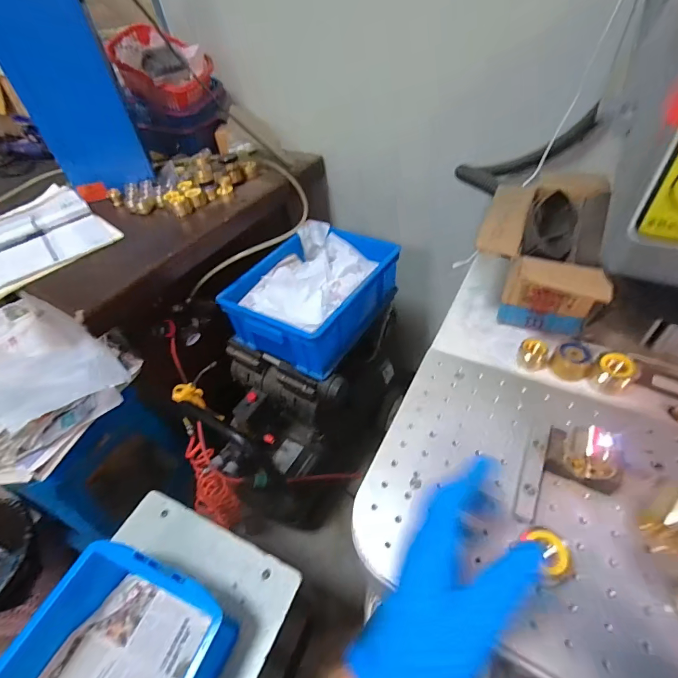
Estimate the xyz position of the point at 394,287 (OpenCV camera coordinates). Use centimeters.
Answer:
(13.2, -12.3, 89.6)

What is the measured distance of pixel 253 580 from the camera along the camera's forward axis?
0.595 metres

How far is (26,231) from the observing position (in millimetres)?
775

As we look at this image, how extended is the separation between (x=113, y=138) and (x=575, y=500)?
1040mm

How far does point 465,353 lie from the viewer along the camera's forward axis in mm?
494

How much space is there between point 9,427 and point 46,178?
630 mm

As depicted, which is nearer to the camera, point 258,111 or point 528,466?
point 528,466

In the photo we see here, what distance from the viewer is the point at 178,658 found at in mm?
521

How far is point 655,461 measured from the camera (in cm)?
36.7

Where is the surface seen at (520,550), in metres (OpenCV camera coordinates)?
(0.105, 0.122, 0.217)

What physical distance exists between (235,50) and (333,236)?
21.60 inches

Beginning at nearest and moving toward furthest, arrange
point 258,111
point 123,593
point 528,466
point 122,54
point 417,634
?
point 417,634, point 528,466, point 123,593, point 122,54, point 258,111

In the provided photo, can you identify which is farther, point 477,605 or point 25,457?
point 25,457

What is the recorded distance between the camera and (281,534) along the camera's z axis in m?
1.000

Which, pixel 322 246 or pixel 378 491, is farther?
pixel 322 246

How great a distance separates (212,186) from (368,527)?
76.5 cm

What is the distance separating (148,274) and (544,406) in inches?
25.40

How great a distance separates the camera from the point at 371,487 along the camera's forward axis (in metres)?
0.386

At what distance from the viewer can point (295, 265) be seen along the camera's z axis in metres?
0.936

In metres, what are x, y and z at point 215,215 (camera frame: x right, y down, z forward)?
(-0.269, -0.268, 0.814)

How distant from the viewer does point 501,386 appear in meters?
0.451

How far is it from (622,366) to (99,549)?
2.392 feet

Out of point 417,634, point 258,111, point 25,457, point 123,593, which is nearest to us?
point 417,634
